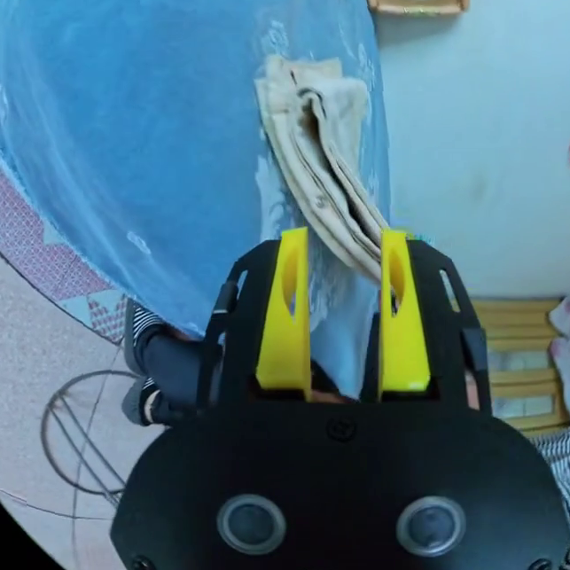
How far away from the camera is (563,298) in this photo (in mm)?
1715

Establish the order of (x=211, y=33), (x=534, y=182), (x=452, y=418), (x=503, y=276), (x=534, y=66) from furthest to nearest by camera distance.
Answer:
(x=503, y=276) → (x=534, y=182) → (x=534, y=66) → (x=211, y=33) → (x=452, y=418)

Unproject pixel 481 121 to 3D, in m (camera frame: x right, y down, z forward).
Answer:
(1.089, -0.905, 0.904)

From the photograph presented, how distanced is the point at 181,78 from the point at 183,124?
0.133ft

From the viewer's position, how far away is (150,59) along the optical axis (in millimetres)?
126

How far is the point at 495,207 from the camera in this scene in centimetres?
132.1

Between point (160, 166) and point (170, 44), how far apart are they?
103 mm

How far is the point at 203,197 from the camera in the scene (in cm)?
21.7

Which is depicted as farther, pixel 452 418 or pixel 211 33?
pixel 211 33

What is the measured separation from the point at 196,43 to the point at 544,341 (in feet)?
11.07

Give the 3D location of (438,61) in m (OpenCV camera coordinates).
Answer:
(0.730, -1.127, 0.758)

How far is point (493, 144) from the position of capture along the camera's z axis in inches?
38.31

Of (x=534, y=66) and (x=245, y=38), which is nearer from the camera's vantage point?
(x=245, y=38)

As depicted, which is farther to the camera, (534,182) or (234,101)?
(534,182)

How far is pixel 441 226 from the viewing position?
169.2 cm

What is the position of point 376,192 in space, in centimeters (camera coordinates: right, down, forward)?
(40.4, -41.1, 101.4)

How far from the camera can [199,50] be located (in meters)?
0.15

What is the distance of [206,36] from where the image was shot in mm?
153

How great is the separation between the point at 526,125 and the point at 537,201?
647 millimetres

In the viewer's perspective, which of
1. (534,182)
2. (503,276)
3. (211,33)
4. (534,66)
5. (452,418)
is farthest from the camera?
(503,276)

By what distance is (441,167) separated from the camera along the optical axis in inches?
50.15

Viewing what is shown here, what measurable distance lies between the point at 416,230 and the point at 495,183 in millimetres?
755

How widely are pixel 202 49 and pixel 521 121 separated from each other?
66.19 inches
